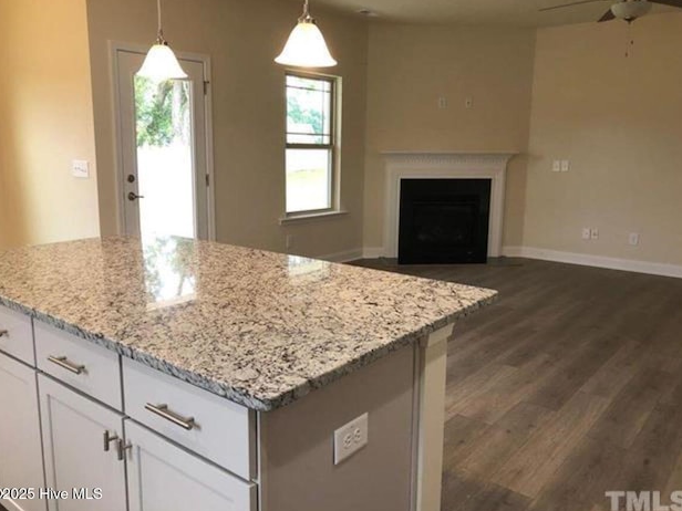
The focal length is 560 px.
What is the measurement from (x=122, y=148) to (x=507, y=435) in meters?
3.29

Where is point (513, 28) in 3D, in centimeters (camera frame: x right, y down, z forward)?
(198, -262, 639)

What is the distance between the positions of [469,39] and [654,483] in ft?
17.5

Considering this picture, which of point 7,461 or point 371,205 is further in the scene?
point 371,205

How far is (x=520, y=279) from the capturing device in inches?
229

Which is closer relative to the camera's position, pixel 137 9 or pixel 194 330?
pixel 194 330

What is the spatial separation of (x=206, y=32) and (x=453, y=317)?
396cm

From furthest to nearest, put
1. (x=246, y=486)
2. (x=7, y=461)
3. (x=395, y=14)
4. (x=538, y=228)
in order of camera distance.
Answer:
(x=538, y=228), (x=395, y=14), (x=7, y=461), (x=246, y=486)

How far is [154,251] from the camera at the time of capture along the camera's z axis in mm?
2418

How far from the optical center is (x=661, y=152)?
5.88 metres

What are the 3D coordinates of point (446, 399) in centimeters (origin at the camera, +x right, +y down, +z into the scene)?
(57, 78, 302)

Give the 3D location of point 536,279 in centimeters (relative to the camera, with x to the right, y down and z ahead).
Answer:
(204, 25, 581)

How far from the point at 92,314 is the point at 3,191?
4145 millimetres

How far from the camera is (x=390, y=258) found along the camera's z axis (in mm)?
6722

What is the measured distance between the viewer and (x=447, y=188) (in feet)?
21.6

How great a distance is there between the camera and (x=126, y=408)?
1.37 m

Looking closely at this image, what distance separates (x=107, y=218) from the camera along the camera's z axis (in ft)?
13.6

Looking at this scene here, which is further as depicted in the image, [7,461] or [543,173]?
[543,173]

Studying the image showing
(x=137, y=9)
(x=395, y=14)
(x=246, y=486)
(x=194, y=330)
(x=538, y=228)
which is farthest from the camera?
(x=538, y=228)

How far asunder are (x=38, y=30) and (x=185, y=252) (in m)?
2.93

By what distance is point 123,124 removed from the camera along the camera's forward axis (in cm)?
413

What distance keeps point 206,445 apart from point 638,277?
5.89 meters

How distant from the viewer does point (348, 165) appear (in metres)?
6.31
